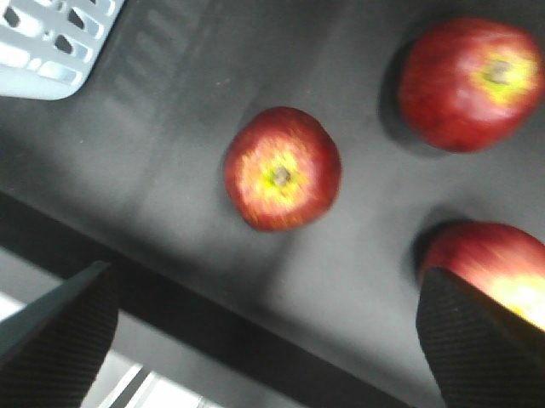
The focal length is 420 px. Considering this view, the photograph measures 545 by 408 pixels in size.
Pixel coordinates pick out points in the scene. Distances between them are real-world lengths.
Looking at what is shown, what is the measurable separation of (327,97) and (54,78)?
0.175 m

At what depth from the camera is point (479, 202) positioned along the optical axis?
0.306 meters

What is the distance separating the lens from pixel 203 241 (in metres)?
0.309

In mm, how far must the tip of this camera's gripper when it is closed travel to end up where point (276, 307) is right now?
200

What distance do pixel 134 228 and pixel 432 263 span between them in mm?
205

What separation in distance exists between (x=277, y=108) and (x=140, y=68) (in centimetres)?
10.6

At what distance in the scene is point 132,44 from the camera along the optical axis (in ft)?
0.979

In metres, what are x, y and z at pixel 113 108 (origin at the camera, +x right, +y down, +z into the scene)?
(-0.111, -0.059, 0.302)

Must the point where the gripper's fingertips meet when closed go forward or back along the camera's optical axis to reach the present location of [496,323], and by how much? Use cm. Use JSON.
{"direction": "back", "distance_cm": 3.2}

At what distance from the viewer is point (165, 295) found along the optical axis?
0.941 feet

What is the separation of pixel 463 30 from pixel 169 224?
0.742ft

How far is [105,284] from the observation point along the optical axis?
0.109 metres

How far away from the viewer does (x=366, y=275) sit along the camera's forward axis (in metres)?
0.310

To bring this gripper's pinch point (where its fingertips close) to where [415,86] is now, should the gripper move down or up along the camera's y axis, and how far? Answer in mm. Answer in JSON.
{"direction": "up", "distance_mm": 93}

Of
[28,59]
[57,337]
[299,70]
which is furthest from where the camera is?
[299,70]

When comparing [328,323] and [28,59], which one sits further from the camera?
[328,323]

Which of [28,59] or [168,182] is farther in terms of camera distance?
[168,182]

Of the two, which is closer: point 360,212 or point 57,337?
point 57,337

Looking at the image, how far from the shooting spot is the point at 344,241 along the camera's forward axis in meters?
0.308

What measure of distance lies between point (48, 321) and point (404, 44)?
0.927 ft

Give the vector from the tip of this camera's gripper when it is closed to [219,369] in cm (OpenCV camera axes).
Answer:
(-3.0, 7.2, 12.4)

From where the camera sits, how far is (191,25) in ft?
0.975

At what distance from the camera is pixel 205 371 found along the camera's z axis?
0.245 metres

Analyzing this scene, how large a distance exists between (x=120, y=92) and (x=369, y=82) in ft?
0.574

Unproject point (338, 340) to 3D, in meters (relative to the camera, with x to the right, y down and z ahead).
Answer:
(0.049, 0.110, 0.313)

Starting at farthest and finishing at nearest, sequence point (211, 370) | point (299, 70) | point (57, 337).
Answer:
point (299, 70), point (211, 370), point (57, 337)

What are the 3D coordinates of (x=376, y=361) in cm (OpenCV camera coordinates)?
(7.7, 12.6, 31.5)
